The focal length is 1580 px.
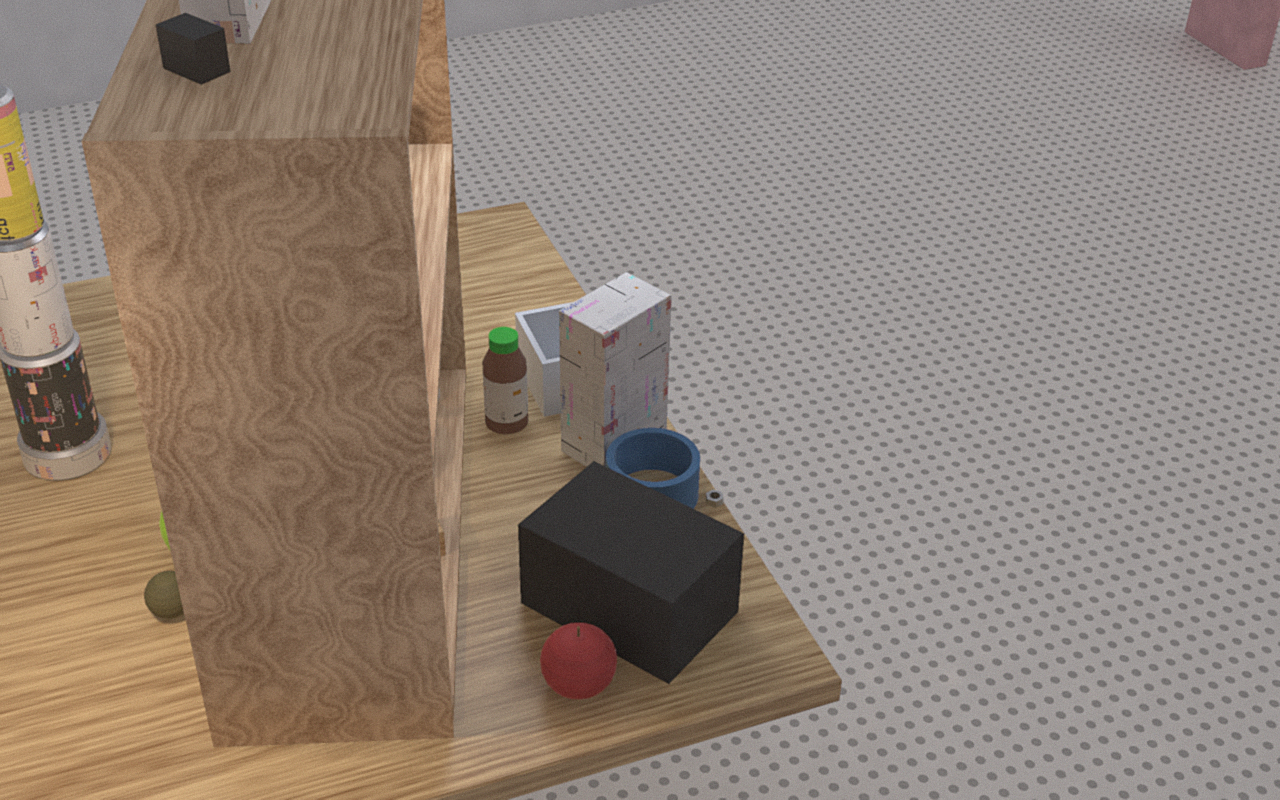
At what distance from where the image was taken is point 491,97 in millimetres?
3966

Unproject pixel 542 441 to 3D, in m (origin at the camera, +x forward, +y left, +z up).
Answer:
(1.621, 0.100, -0.043)

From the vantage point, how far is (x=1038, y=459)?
2.852 metres

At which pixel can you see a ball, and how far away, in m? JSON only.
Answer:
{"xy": [163, 596], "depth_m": 1.381}

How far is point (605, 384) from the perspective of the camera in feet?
4.947

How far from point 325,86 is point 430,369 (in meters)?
0.283

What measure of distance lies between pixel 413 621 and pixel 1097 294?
2392mm

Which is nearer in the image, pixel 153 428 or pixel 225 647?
pixel 153 428

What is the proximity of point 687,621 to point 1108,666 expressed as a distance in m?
1.324

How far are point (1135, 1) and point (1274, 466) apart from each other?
6.960ft

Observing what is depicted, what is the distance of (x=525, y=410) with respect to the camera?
1627mm

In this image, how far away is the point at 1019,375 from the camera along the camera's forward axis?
3.057 m

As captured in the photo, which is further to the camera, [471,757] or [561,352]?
[561,352]

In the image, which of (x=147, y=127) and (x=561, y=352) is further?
(x=561, y=352)

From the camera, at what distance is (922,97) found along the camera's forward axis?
401.1 centimetres

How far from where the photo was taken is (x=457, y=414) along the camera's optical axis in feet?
5.371

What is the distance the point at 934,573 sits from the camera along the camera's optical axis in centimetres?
260.7

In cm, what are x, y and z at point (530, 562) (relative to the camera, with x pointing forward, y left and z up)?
(139.1, 9.7, -14.3)
